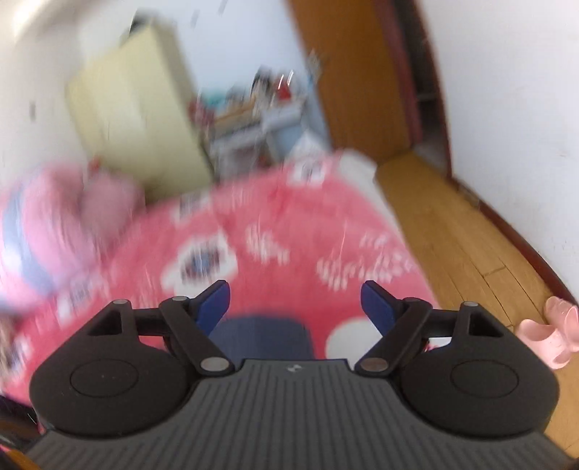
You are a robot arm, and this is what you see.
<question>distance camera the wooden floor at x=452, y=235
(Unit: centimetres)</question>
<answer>Approximately 119.5 cm.</answer>
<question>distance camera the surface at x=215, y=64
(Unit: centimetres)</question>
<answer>Approximately 189.3 cm.</answer>
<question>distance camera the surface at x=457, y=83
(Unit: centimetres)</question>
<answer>Approximately 104.3 cm.</answer>
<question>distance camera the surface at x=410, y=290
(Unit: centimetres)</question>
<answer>Approximately 39.7 cm.</answer>
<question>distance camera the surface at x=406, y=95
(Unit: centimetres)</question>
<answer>Approximately 195.5 cm.</answer>
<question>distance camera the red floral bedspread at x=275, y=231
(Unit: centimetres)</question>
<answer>Approximately 68.7 cm.</answer>
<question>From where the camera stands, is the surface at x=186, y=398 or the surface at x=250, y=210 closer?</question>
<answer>The surface at x=186, y=398.</answer>
